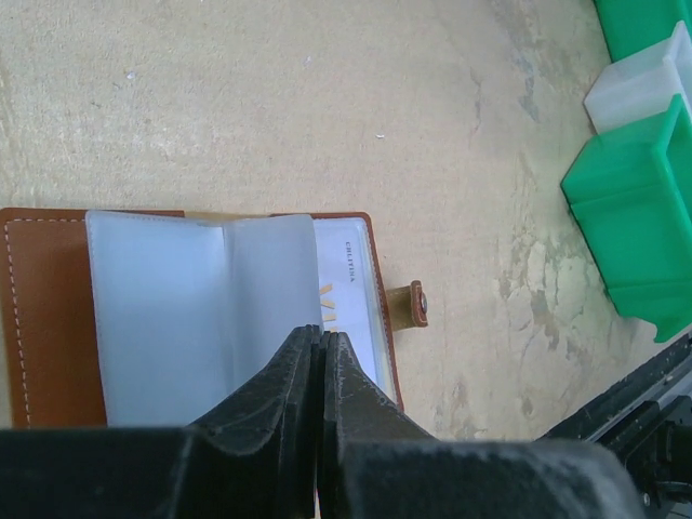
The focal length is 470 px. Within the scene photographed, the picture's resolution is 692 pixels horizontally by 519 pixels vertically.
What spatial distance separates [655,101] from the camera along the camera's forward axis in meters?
0.419

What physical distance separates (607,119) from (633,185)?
0.130 metres

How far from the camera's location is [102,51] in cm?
17.1

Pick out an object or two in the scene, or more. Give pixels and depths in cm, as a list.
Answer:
- open card holder (44, 314): 14.1 cm

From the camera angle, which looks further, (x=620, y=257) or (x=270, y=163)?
(x=620, y=257)

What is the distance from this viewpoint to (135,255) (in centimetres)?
15.0

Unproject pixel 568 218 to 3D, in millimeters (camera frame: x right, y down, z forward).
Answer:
(192, -35, 401)

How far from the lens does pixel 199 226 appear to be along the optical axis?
0.547ft

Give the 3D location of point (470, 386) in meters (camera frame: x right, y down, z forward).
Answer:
(0.075, 0.076, 0.279)

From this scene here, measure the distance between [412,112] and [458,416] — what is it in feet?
0.599

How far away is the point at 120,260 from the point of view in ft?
0.479

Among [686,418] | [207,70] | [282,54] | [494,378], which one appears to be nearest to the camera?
[207,70]

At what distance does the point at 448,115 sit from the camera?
310 mm

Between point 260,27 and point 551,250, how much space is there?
27.5cm

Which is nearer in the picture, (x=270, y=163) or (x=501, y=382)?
(x=270, y=163)

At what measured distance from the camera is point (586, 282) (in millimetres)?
404

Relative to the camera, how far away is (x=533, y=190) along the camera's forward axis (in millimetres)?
369

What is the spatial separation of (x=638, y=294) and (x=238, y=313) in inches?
14.89
